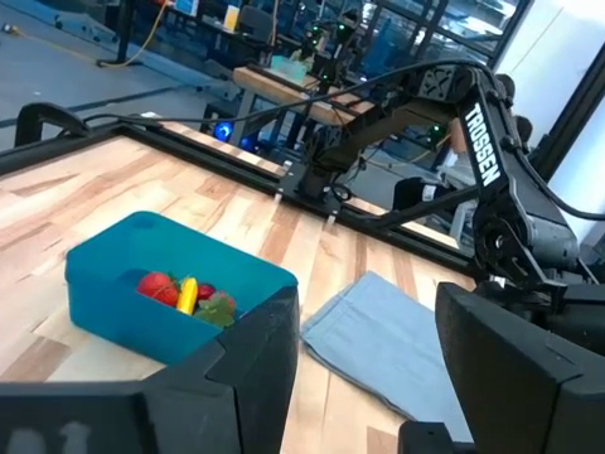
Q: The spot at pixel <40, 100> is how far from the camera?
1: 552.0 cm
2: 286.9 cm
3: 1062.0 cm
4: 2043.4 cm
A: 2
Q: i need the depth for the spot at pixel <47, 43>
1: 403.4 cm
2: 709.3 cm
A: 1
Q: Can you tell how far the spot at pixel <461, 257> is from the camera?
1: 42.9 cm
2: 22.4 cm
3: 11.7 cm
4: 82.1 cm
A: 4
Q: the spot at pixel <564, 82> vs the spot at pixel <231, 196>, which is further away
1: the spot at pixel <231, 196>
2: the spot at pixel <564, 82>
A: 2
